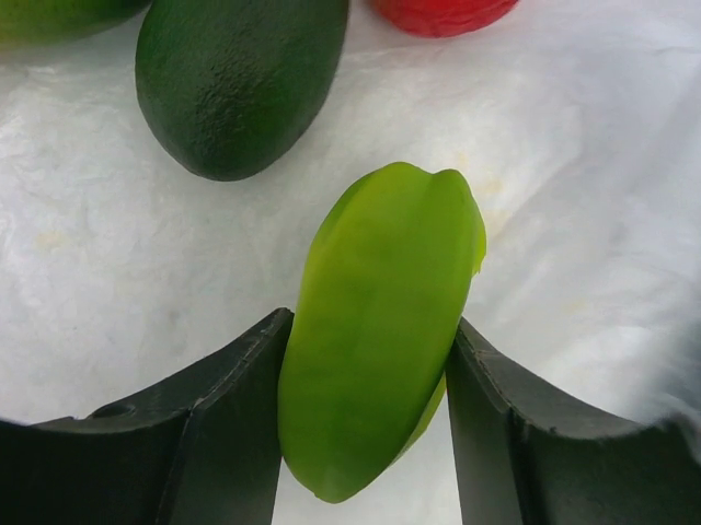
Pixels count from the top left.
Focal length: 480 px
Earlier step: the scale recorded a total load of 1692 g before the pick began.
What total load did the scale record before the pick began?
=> The scale recorded a total load of 1692 g.
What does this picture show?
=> A gripper with two dark jaws holds a bright green, ridged fruit-like object over a whitish surface, with a dark green avocado-like object, part of another green object and part of a red one at the top.
Depth reading at the spot at x=405, y=348? Give it in cm. Return JSON.
=> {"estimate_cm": 11.0}
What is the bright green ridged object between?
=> The two dark gripper jaws
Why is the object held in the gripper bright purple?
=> It isn't purple; the object held in the gripper is bright green.
